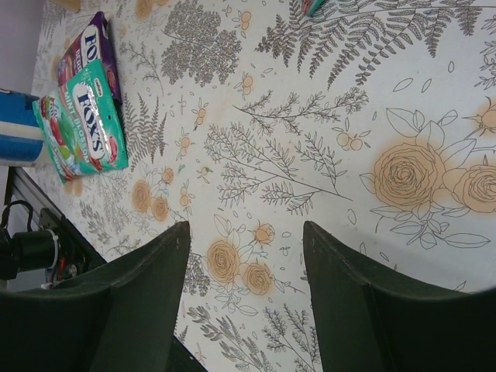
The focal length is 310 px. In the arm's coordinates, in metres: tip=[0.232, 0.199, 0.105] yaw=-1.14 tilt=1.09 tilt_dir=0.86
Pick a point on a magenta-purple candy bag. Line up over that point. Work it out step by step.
Magenta-purple candy bag: at (91, 46)
Going straight down, the gripper lands at: (326, 222)
Offset right in the image ≈ -0.310 m
Offset up in the image ≈ 0.224 m
Image right, in the arm's axes = (cos(yaw), sin(yaw)) = (cos(-1.14), sin(-1.14)) = (0.418, -0.909)
Image up, in the arm's axes = (-sin(yaw), cos(yaw)) = (0.909, 0.418)
Move = offset right × image right + offset up × image up = -0.310 × (0.418, -0.909) + 0.224 × (0.909, 0.418) = (0.074, 0.375) m
New position = tip + move = (0.232, 0.199) + (0.074, 0.375) = (0.306, 0.574) m
Length of the move = √(0.074² + 0.375²) = 0.382 m
Lined up before the move (within 0.02 m)? 0.382 ≥ 0.02, so no
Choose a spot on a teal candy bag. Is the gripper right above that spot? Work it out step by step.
Teal candy bag: at (76, 116)
Going straight down, the gripper lands at: (326, 222)
Offset right in the image ≈ -0.334 m
Offset up in the image ≈ 0.131 m
Image right, in the arm's axes = (cos(yaw), sin(yaw)) = (cos(-1.14), sin(-1.14)) = (0.418, -0.909)
Image up, in the arm's axes = (-sin(yaw), cos(yaw)) = (0.909, 0.418)
Move = offset right × image right + offset up × image up = -0.334 × (0.418, -0.909) + 0.131 × (0.909, 0.418) = (-0.021, 0.358) m
New position = tip + move = (0.232, 0.199) + (-0.021, 0.358) = (0.211, 0.557) m
Length of the move = √((-0.021)² + 0.358²) = 0.359 m
Lined up (within 0.02 m)? 0.359 ≥ 0.02, so no
